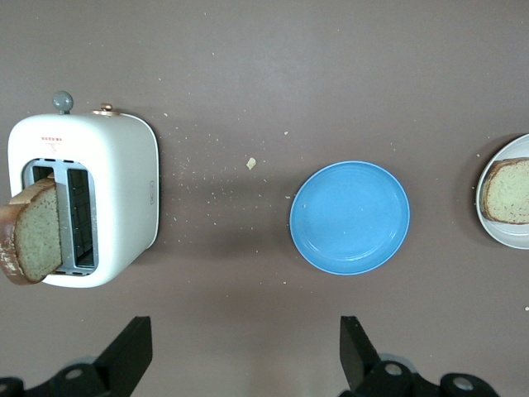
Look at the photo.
Prompt: If a pan meant to centre the toaster went the wrong way, which edge of the view would the toaster drift toward, right or left?
a) left
b) right
Response: a

Prompt: Turning the picture 90 degrees clockwise into portrait, which half would hold the toaster, the bottom or top?
a) top
b) bottom
Response: a

Prompt: Is the blue plate located at (350, 214) neither left of the centre nor in the exact middle of the photo?
a) yes
b) no
Response: a

